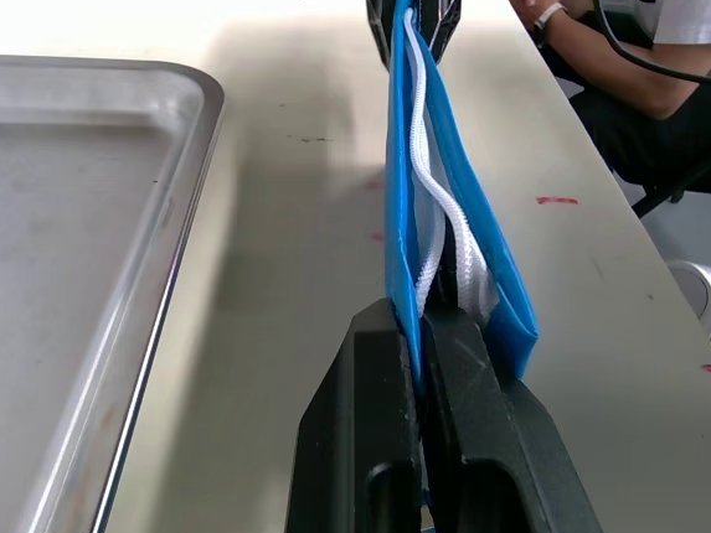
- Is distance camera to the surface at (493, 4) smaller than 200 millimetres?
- No
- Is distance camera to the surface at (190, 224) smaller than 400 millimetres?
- Yes
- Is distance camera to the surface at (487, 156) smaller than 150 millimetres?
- No
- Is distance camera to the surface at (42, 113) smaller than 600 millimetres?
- Yes
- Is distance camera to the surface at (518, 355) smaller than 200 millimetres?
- Yes
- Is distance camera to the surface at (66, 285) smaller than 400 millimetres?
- Yes
